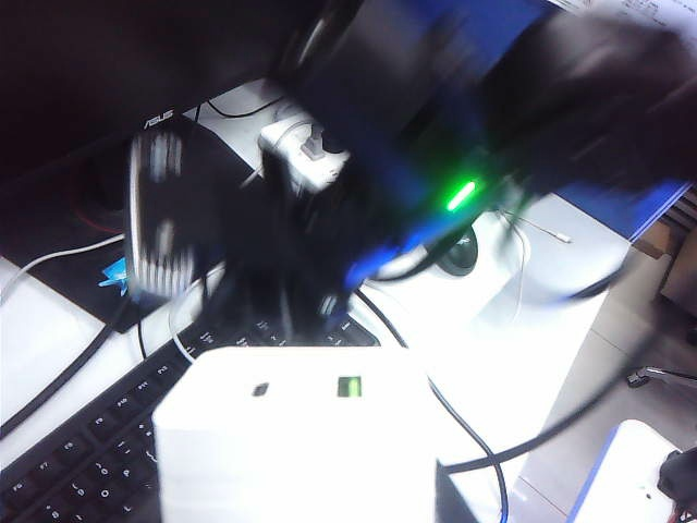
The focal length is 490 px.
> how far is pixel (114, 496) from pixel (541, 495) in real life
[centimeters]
126.3 centimeters
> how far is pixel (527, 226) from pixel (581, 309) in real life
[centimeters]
14.9 centimeters
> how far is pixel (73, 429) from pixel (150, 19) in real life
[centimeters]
31.1 centimeters
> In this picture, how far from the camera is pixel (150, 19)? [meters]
0.352 meters
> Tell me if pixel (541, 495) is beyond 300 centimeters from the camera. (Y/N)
N
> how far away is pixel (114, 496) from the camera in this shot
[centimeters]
36.1 centimeters
